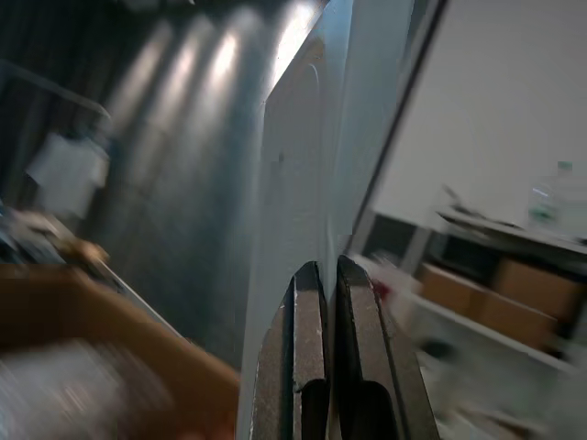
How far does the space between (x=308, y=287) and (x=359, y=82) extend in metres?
0.056

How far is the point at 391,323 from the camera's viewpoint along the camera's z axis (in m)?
0.076

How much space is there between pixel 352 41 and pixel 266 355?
8.1cm

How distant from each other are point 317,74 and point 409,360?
85mm

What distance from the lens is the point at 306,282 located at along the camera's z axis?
0.084 meters

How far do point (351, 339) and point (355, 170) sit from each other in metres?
0.043

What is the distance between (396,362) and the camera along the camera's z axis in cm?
6.8

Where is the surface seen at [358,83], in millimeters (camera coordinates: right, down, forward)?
(17, -35, 98)

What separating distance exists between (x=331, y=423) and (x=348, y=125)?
6.9cm

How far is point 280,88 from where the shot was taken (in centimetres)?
18.8

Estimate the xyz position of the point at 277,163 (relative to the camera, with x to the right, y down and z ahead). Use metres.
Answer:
(-0.007, -0.024, 0.174)

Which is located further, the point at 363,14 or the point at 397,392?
the point at 363,14

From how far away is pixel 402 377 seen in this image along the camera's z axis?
66 mm

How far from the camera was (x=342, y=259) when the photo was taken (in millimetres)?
88

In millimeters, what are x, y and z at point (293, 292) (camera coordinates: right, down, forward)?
(0, 17, 81)

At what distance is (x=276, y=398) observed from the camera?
0.063 metres

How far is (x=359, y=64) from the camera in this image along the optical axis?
9.9cm

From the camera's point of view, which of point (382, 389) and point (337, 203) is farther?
point (337, 203)

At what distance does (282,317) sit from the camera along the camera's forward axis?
77mm
